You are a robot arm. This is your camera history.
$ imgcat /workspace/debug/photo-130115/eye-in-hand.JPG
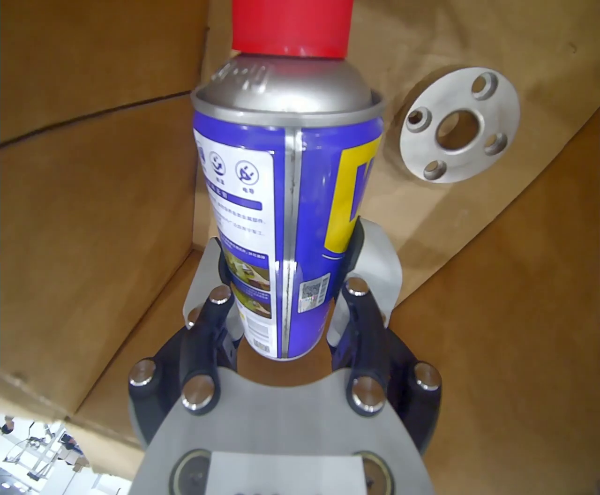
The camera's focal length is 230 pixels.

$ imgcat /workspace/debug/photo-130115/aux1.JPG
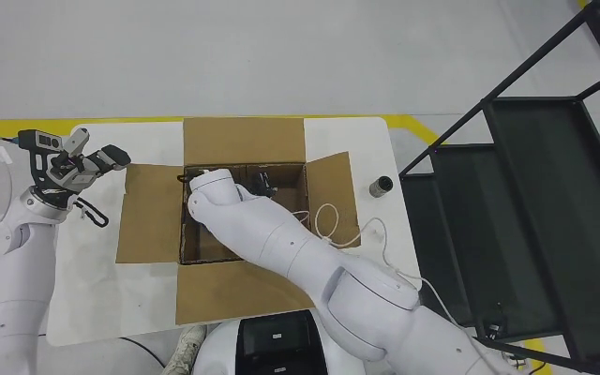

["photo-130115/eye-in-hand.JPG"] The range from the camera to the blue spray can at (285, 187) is 6.7 centimetres.
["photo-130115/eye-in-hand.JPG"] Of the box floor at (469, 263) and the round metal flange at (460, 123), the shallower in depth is the round metal flange.
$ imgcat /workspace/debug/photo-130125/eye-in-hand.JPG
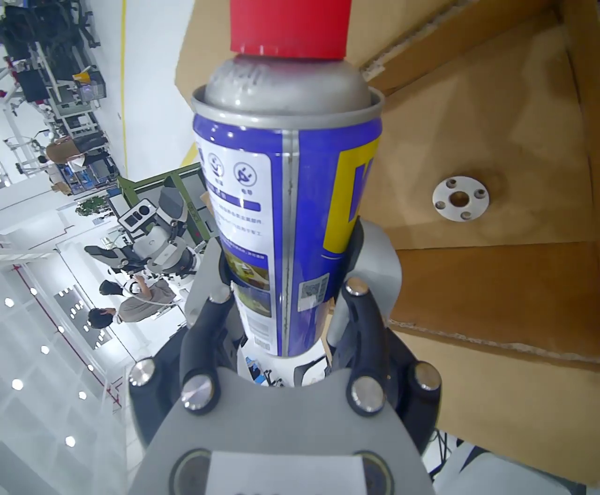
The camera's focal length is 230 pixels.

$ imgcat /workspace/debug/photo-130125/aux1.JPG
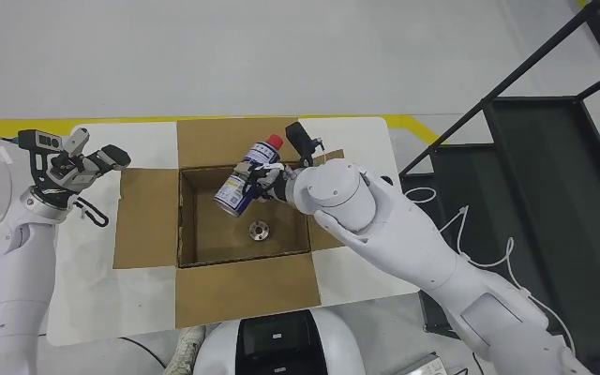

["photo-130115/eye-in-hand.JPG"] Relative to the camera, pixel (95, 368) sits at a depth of 12.6 centimetres.
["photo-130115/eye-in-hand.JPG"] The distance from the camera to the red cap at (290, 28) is 5.4 centimetres.
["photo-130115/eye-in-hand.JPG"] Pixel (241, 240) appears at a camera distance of 8.5 centimetres.
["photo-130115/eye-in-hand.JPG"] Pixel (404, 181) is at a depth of 14.6 centimetres.
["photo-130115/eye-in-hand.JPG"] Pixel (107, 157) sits 8.5 centimetres from the camera.
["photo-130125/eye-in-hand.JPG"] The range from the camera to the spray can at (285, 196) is 6.9 centimetres.
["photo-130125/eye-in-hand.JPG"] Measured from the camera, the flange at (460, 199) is 25.4 centimetres away.
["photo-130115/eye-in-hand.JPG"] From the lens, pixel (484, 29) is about 9.1 centimetres away.
